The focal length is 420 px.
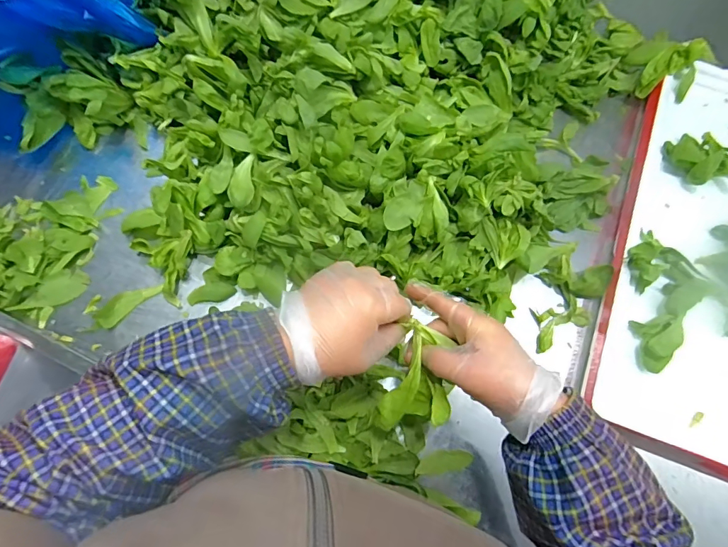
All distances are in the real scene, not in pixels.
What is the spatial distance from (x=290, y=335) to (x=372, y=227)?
0.24 metres

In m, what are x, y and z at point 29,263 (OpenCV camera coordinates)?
(-0.417, -0.012, 0.526)

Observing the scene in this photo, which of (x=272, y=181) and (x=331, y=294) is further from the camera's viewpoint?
(x=272, y=181)

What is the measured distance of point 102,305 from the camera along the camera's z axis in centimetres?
52.4

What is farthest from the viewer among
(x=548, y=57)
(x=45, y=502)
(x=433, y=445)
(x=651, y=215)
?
(x=548, y=57)

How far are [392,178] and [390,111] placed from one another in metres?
0.09

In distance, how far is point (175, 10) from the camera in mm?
538

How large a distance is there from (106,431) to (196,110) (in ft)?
1.43

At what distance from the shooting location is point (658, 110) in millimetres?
593

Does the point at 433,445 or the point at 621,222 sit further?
the point at 621,222

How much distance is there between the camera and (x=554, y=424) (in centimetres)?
31.1

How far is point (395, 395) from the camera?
37.0 cm

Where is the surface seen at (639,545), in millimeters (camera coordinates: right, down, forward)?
(191, 189, 292)

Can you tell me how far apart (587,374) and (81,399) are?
510mm

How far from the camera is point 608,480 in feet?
0.96

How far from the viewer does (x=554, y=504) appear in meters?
0.30

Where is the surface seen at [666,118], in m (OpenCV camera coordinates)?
(0.427, -0.219, 0.595)

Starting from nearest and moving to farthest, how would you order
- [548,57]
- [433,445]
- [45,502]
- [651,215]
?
[45,502] < [433,445] < [651,215] < [548,57]

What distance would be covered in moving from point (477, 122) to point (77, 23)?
1.671ft

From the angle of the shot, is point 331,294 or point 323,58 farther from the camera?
point 323,58

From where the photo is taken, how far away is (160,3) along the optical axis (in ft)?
1.81

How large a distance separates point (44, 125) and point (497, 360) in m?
0.65

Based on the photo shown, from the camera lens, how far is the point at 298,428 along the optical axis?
1.495 ft
